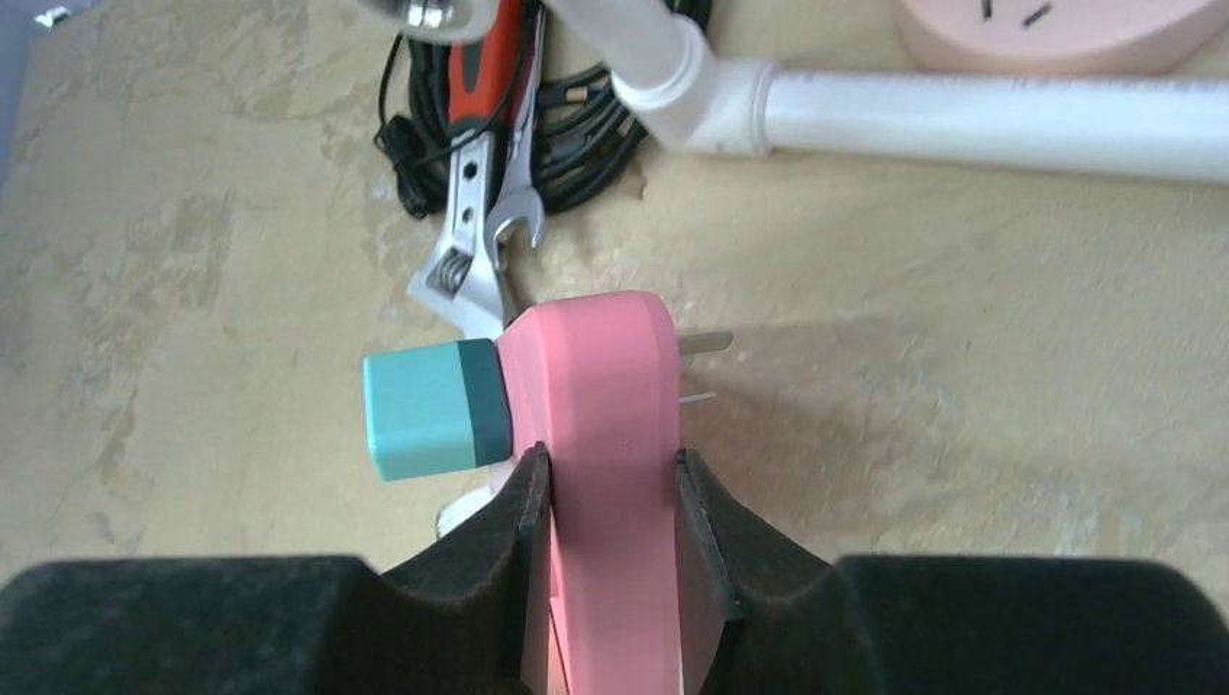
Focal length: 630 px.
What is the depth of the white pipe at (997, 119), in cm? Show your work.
True size ≈ 2.4 cm
Edge pixels: (995, 163), (999, 78)
Apparent size = sqrt((999 - 995)^2 + (163 - 78)^2) = 85 px
Distance from the camera = focal length * true size / apparent size = 630 * 2.4 / 85 = 17.8 cm
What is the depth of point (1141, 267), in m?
0.179
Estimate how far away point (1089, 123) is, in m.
0.170
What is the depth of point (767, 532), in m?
0.093
